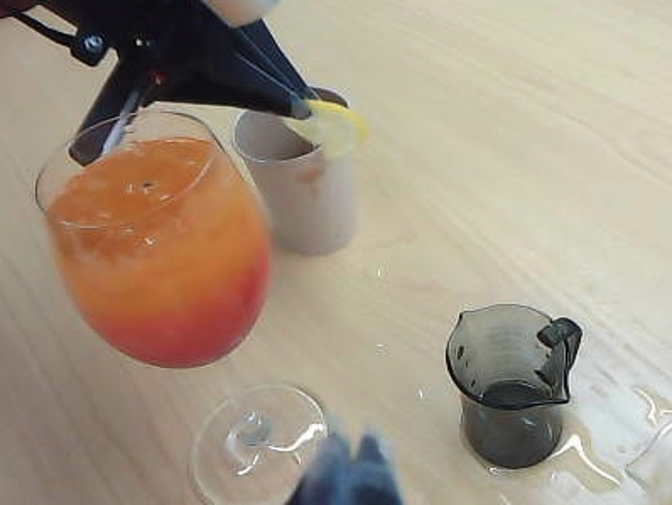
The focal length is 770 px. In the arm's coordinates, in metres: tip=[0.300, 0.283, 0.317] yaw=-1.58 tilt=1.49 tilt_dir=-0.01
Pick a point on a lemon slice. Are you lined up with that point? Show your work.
Lemon slice: at (336, 127)
Going straight down, the gripper lands: below the image
Error right in the image: about -0.059 m
Error up in the image: about 0.300 m
Image right, in the arm's axes = (cos(yaw), sin(yaw)) = (cos(-1.58), sin(-1.58)) = (-0.009, -1.000)
Image up, in the arm's axes = (-sin(yaw), cos(yaw)) = (1.000, -0.009)
Move = error right * image right + error up * image up = -0.059 * (-0.009, -1.000) + 0.300 * (1.000, -0.009) = (0.301, 0.056) m
New position = tip + move = (0.300, 0.283) + (0.301, 0.056) = (0.601, 0.339) m
Distance to move = sqrt(0.301^2 + 0.056^2) = 0.306 m
Lined up (within 0.02 m)? 0.306 >= 0.02, so no
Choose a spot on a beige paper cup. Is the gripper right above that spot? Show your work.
Beige paper cup: at (306, 188)
Going straight down, the gripper lands: below the image
Error right in the image: about -0.085 m
Error up in the image: about 0.304 m
Image right, in the arm's axes = (cos(yaw), sin(yaw)) = (cos(-1.58), sin(-1.58)) = (-0.009, -1.000)
Image up, in the arm's axes = (-sin(yaw), cos(yaw)) = (1.000, -0.009)
Move = error right * image right + error up * image up = -0.085 * (-0.009, -1.000) + 0.304 * (1.000, -0.009) = (0.305, 0.082) m
New position = tip + move = (0.300, 0.283) + (0.305, 0.082) = (0.605, 0.365) m
Distance to move = sqrt(0.305^2 + 0.082^2) = 0.316 m
Lined up (within 0.02 m)? 0.316 >= 0.02, so no
